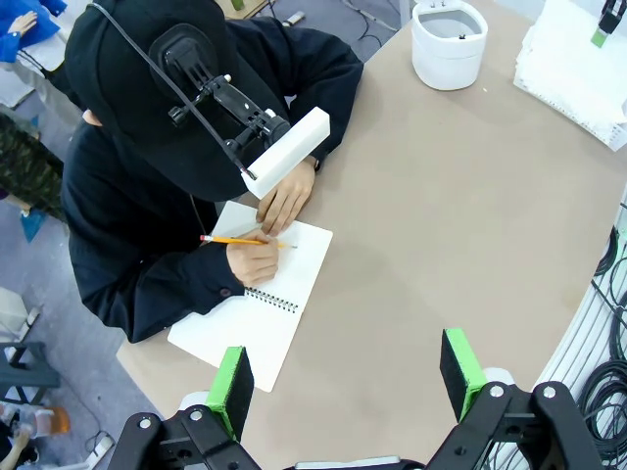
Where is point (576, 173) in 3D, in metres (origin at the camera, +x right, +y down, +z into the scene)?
(0.496, -0.124, 0.527)

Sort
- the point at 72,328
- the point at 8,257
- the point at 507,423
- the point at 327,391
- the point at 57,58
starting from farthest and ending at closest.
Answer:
1. the point at 8,257
2. the point at 72,328
3. the point at 57,58
4. the point at 327,391
5. the point at 507,423

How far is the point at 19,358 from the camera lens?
1.485 metres

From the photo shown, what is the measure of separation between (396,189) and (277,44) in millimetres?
325

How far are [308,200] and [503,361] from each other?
0.418m

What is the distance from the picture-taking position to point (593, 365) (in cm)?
54.1

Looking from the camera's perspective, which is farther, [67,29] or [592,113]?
[67,29]

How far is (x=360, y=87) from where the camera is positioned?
0.658 metres

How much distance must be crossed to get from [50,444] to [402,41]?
2.496m

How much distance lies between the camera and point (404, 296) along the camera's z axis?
530mm

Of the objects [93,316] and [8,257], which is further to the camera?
[8,257]

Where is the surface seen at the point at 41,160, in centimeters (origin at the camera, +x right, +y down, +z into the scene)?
(-136.2, -40.0, 137.9)

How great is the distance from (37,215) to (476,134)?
241.7cm

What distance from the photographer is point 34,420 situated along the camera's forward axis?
47.54 inches

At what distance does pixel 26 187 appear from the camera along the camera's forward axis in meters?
1.341

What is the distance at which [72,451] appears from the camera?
1374mm

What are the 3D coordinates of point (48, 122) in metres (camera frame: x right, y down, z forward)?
(-2.126, -0.940, 2.176)

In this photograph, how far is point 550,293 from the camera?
0.483 m

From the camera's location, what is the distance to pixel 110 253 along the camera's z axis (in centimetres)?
52.9

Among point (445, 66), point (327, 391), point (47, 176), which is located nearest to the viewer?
point (327, 391)

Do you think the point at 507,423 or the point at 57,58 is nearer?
the point at 507,423

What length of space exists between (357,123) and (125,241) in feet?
1.523

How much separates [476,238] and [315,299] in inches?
10.96
